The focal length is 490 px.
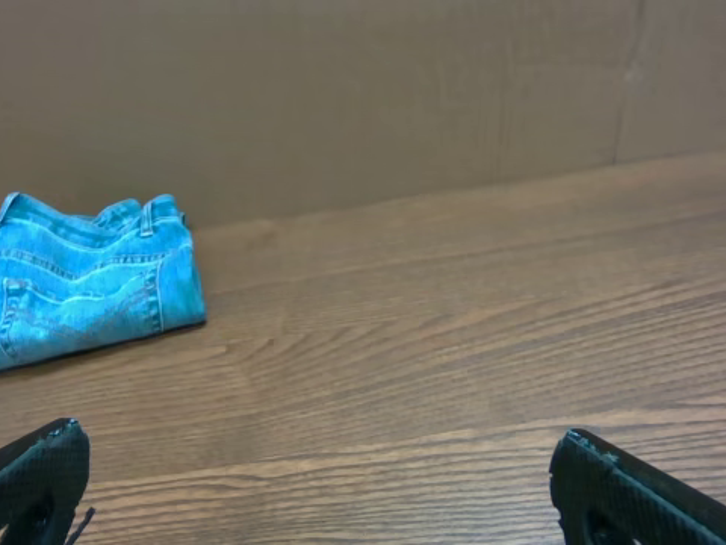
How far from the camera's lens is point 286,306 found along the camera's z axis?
438 mm

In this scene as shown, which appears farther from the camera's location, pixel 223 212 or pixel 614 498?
pixel 223 212

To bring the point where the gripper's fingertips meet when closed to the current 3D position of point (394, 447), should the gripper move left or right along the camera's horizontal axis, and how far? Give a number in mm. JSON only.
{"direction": "right", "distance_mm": 27}

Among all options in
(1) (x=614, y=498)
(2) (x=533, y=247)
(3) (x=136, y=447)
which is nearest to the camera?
(1) (x=614, y=498)

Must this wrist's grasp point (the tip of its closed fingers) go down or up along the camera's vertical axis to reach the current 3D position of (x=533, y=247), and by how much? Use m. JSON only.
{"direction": "up", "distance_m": 0.058}

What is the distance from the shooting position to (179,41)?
0.492 metres

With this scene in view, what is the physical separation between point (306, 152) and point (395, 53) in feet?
0.472

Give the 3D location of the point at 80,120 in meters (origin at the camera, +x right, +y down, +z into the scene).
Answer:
(-0.314, -0.169, 0.521)

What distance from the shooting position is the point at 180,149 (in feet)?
1.808

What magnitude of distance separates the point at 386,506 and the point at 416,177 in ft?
1.383

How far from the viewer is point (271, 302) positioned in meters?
0.446

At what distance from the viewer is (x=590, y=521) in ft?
0.286

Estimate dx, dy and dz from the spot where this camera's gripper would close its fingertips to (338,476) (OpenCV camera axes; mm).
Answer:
(-6, 84, 188)

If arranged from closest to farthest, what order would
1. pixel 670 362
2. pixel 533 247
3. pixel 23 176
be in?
pixel 670 362 < pixel 533 247 < pixel 23 176

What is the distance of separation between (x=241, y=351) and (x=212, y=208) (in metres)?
0.266

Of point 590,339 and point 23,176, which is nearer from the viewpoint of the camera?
point 590,339

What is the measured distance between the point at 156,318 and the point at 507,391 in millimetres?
280

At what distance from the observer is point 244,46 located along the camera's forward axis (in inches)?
19.78

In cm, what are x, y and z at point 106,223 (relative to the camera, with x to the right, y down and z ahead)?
(-27.9, -5.4, 51.3)

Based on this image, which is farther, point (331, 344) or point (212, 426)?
point (331, 344)

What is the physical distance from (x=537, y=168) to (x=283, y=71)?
0.327 meters

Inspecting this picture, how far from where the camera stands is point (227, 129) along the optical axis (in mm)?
546

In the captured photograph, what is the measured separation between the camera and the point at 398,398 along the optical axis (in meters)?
0.330

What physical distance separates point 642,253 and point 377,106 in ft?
0.996

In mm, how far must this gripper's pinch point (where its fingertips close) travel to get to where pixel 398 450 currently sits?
215

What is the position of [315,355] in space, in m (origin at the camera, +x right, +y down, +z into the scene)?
(-0.037, 0.063, 0.376)

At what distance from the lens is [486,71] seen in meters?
0.551
